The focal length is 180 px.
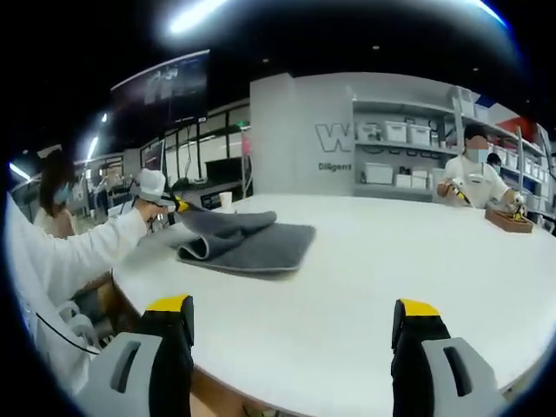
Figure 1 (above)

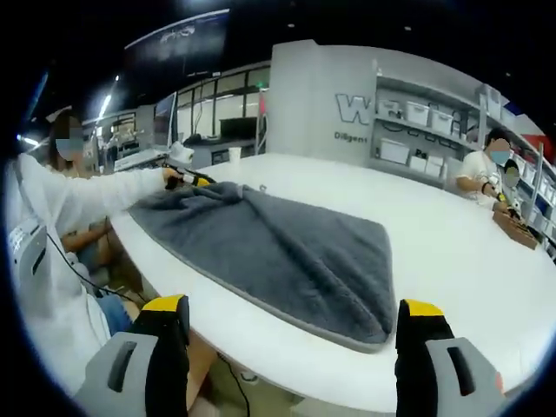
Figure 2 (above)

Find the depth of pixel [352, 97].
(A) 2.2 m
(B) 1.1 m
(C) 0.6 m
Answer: A
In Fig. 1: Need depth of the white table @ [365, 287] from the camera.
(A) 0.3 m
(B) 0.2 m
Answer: A
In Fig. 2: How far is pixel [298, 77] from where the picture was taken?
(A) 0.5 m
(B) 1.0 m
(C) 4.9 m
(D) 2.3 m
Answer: D
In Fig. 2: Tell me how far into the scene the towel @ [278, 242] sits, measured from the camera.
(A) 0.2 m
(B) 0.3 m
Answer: B
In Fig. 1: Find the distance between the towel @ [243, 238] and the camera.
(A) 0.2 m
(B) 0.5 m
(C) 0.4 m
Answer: B
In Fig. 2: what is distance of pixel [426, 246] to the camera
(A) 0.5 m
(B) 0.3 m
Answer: B
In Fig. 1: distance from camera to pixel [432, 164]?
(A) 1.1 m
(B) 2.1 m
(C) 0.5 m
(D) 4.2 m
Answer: B
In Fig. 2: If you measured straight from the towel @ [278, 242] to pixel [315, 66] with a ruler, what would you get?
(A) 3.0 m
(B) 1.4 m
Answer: A
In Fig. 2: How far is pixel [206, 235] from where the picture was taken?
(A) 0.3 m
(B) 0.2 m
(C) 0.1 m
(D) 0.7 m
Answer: A
